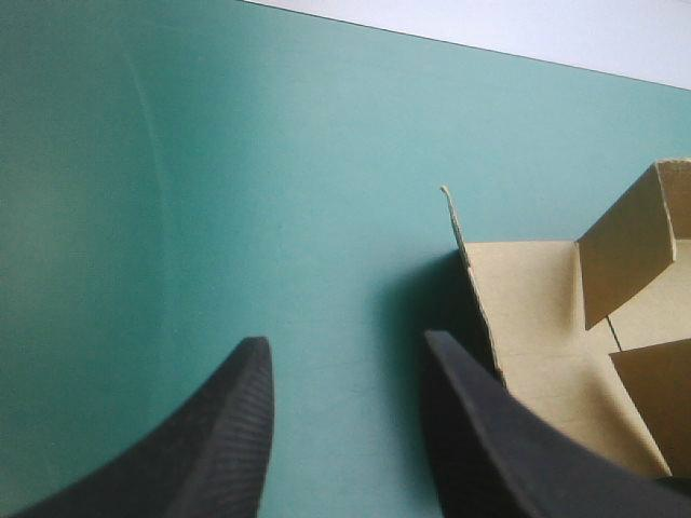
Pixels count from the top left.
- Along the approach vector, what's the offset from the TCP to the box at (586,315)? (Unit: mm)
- About 219 millimeters.
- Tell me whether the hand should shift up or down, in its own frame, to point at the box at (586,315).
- Shift down.
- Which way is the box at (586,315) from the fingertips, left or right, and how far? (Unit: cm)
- 16.7 centimeters to the right, more or less.
